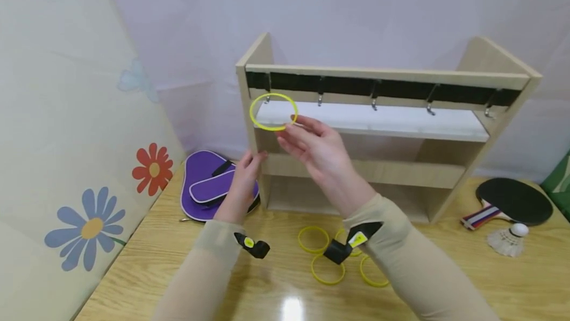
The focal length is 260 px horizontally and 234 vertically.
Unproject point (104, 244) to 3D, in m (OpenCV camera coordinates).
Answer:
(-0.360, 0.183, 0.534)

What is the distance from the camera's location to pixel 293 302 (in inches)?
19.12

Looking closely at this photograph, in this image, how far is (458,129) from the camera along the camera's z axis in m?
0.426

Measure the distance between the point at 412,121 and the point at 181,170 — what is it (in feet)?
2.025

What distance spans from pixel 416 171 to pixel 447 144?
21.7 cm

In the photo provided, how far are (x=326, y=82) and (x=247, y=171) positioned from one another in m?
0.229

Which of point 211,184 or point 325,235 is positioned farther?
point 211,184

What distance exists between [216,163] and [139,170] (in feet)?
0.649

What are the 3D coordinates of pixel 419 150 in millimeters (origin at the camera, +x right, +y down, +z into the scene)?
(355, -30, 684)

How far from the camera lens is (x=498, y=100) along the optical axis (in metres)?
0.368

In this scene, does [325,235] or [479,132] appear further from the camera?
[325,235]

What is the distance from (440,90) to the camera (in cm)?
36.9

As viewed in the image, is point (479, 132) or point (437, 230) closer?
point (479, 132)

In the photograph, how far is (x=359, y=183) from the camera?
34.5 centimetres

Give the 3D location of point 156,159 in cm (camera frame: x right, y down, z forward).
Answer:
(-32.9, -0.2, 67.8)

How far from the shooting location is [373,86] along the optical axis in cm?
37.8

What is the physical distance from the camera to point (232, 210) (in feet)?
1.519

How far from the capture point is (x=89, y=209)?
1.621 ft

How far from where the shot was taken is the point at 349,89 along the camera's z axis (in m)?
0.386

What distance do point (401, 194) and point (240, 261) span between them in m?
0.439

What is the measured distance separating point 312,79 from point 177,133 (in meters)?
0.478
